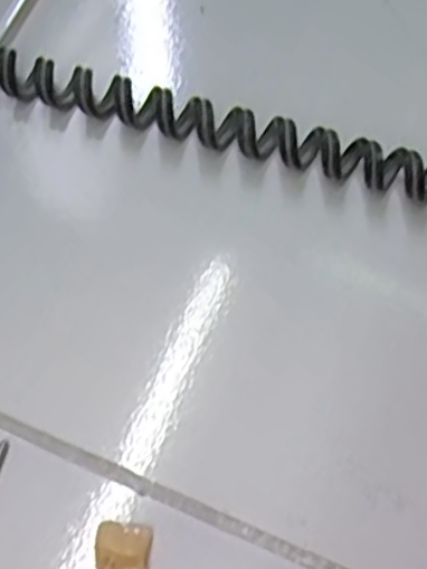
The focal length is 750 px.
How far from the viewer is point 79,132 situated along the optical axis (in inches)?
8.74

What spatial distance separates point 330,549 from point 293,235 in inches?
3.28

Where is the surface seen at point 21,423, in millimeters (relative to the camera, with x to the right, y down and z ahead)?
(-50, 36, 202)

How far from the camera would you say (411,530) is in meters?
0.20

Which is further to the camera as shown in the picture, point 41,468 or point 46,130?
point 46,130

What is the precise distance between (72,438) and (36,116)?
94 millimetres

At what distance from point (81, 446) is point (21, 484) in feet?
0.06

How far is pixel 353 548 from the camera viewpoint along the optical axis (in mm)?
194

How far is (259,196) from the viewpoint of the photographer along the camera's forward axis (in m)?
0.22

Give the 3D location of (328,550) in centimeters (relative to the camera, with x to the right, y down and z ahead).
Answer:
(2.9, 6.6, 19.4)

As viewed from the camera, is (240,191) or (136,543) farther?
(240,191)

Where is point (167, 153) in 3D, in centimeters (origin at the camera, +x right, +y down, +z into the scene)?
(-1.4, -4.0, 22.4)

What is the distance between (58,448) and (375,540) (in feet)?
0.28

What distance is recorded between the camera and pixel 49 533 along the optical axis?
195 mm

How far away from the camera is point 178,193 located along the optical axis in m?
0.22

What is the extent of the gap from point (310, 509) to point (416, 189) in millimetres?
91

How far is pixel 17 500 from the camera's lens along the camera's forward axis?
19.7 centimetres

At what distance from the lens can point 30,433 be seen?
0.20m

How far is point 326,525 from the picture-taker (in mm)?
196

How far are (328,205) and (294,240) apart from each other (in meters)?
0.01

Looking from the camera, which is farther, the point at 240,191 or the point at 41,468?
the point at 240,191
